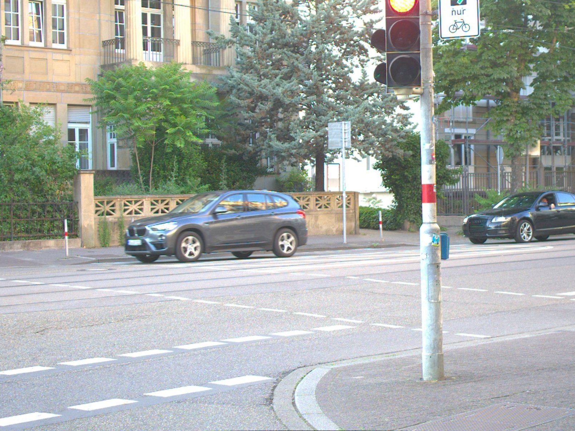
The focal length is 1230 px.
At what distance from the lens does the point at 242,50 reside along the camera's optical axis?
4224cm

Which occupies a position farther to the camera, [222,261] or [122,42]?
[122,42]

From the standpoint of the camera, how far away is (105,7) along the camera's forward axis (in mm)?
40598

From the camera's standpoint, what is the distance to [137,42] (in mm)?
39575

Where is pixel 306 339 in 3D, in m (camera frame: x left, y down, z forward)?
(-0.20, 1.29, 12.91)

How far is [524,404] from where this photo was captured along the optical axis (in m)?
8.68

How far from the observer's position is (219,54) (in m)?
43.8

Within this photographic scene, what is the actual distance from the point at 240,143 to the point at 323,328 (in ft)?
86.2

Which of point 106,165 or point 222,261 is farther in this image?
point 106,165

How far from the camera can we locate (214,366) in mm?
10948

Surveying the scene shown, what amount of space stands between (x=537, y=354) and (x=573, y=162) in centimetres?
4996

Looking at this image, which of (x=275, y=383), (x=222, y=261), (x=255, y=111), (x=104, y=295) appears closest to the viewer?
(x=275, y=383)

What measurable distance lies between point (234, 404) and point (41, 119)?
24923mm

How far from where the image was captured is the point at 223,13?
44069 millimetres

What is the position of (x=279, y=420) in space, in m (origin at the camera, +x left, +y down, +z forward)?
(0.06, 1.39, 8.42)

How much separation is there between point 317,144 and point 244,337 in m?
24.8

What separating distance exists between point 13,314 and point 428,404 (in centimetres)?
797

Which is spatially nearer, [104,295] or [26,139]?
[104,295]

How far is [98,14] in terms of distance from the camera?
132 feet

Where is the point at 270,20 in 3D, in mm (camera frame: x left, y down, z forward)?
(545, -6186, 39306)

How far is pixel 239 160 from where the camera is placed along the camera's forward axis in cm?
4025

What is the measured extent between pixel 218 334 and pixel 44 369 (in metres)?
2.99

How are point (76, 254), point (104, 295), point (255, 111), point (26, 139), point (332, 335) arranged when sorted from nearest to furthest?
point (332, 335) → point (104, 295) → point (76, 254) → point (26, 139) → point (255, 111)
